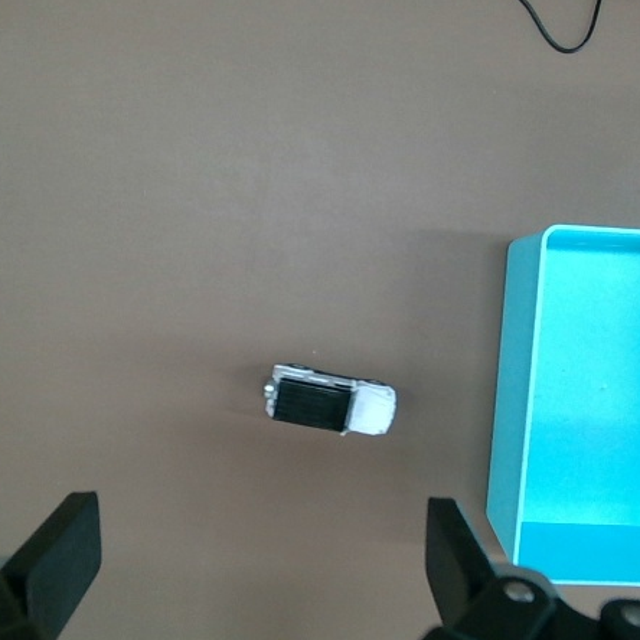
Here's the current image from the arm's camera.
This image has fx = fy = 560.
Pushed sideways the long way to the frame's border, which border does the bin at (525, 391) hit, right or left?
left
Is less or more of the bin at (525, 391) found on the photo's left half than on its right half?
less
